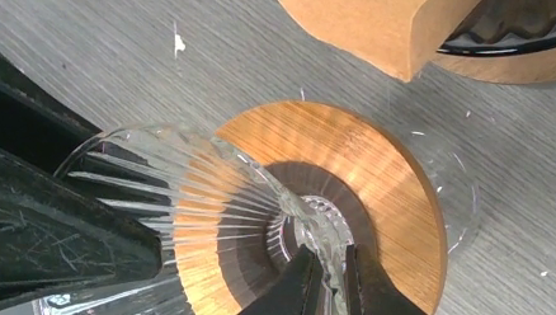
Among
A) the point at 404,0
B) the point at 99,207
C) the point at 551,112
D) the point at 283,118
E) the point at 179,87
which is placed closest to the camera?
the point at 404,0

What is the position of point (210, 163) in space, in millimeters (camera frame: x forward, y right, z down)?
(164, -19, 2)

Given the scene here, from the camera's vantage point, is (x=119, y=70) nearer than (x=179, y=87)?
No

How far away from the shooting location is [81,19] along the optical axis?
0.422 metres

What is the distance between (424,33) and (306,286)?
0.171 ft

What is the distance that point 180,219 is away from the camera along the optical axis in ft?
0.575

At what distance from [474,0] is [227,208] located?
0.108 m

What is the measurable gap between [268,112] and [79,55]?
286 millimetres

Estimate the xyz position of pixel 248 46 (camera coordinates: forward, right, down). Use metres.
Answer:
(0.355, -0.017, -0.069)

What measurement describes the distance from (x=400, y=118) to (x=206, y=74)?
13.6cm

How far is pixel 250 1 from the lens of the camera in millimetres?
352

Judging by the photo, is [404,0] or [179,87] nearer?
[404,0]

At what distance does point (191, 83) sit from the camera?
0.379 meters

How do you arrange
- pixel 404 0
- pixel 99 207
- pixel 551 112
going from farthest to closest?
pixel 551 112 → pixel 99 207 → pixel 404 0

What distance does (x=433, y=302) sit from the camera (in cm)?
16.1

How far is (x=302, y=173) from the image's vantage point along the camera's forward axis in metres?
0.179

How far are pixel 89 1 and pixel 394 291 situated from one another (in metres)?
0.376

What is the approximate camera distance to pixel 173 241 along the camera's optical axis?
0.584 feet

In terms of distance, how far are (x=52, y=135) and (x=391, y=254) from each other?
0.102m

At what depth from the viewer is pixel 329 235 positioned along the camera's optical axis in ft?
0.546

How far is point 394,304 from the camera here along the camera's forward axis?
0.095 m

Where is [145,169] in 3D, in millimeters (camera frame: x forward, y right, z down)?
(162, -37, 4)
